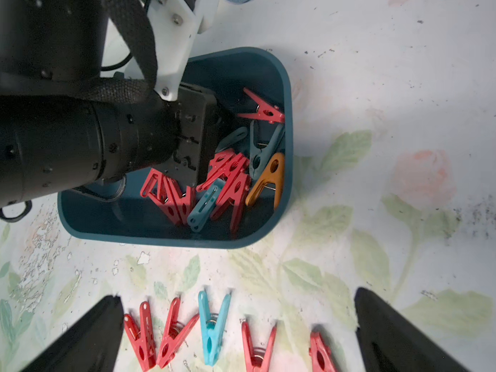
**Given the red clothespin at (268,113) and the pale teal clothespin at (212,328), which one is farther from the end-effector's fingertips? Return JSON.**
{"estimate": "red clothespin"}

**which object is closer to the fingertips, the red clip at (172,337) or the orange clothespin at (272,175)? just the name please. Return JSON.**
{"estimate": "orange clothespin"}

